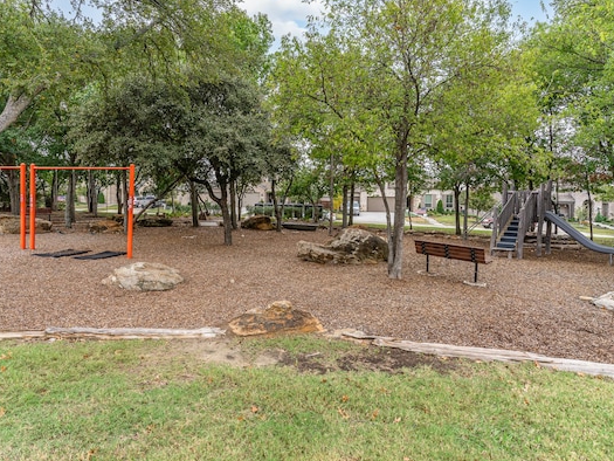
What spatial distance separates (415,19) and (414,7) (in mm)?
183

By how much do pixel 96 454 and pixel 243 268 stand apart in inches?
264

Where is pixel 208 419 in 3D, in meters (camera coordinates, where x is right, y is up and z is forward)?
(-0.72, -1.39, 2.90)

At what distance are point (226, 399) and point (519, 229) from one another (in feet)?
37.5

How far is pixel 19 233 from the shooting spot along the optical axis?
14.4 m

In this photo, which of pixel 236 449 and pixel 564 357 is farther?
pixel 564 357

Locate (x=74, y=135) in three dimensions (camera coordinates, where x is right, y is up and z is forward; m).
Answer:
(-7.15, 2.93, 11.77)

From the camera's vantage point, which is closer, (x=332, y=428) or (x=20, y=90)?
(x=332, y=428)

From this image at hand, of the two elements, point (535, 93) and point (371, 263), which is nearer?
point (371, 263)

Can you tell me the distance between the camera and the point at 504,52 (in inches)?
297

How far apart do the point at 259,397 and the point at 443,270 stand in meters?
7.18

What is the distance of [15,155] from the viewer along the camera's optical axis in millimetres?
16903

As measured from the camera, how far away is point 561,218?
45.2 feet

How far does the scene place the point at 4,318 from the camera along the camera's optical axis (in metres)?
5.18

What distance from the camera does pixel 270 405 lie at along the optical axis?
124 inches

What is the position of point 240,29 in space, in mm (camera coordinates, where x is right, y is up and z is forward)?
(-2962, 8893, 17155)

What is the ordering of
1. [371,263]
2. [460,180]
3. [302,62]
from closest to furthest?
[302,62], [371,263], [460,180]

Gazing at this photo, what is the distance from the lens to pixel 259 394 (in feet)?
10.8

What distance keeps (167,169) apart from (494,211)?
399 inches

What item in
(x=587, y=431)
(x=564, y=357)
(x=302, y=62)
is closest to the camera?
(x=587, y=431)

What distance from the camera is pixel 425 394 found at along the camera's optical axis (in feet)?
11.3

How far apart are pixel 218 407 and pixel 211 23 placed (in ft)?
29.3

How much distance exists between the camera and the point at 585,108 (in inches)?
367
